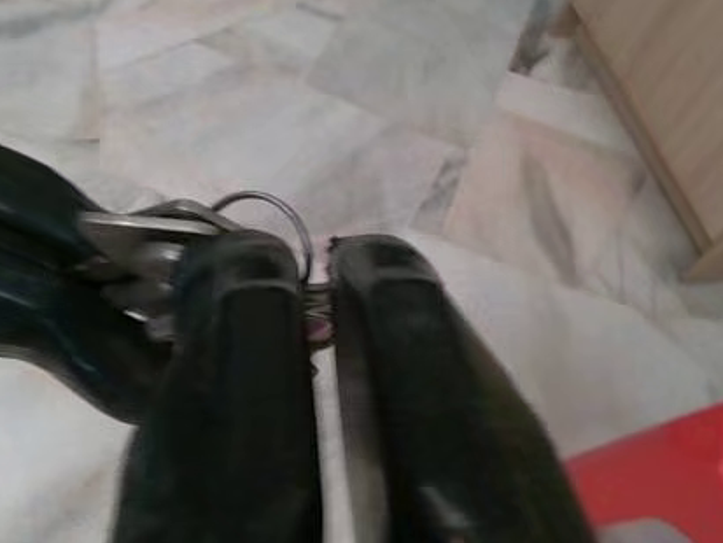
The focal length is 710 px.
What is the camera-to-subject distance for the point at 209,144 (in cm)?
110.3

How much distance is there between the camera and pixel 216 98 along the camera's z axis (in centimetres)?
115.2

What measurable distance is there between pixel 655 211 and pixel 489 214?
28.9cm

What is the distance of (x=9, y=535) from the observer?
0.789 m

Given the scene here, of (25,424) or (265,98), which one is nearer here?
(25,424)

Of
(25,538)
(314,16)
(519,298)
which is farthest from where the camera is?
(314,16)

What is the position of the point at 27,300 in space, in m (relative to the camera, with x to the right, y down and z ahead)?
(-0.062, 0.005, 0.126)

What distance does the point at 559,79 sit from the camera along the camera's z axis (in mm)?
1316

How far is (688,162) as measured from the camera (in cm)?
108.5

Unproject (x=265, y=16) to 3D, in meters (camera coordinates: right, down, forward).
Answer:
(-0.179, -0.474, 1.271)

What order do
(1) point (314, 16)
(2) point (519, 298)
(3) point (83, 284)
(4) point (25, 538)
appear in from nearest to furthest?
(3) point (83, 284)
(4) point (25, 538)
(2) point (519, 298)
(1) point (314, 16)

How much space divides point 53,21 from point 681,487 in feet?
3.847

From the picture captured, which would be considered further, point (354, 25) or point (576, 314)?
point (354, 25)

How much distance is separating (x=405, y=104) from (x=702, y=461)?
83.4 centimetres

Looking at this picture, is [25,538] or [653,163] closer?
[25,538]

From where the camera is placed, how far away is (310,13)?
51.00 inches

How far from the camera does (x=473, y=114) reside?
48.55 inches

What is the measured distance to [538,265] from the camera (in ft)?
3.616

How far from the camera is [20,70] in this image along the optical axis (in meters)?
1.114

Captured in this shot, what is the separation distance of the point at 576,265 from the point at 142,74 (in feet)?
2.540

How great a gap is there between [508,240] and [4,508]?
0.786 m

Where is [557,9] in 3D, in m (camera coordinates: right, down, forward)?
(0.393, -0.528, 1.423)

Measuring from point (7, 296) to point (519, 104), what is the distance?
123.1 cm
